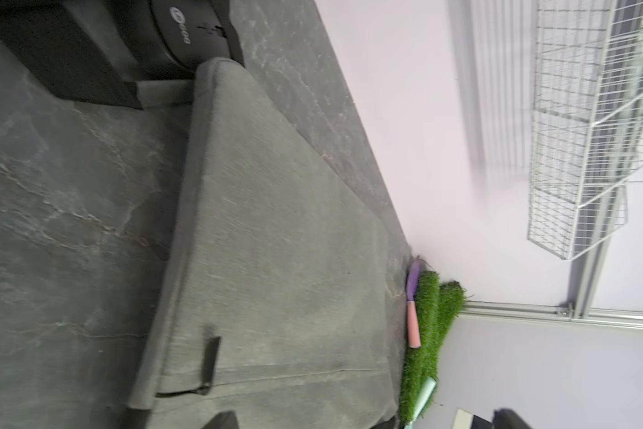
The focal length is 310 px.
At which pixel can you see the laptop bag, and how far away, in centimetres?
[277, 269], 25 cm
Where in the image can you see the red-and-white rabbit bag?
I can't answer that: there isn't a red-and-white rabbit bag in the photo.
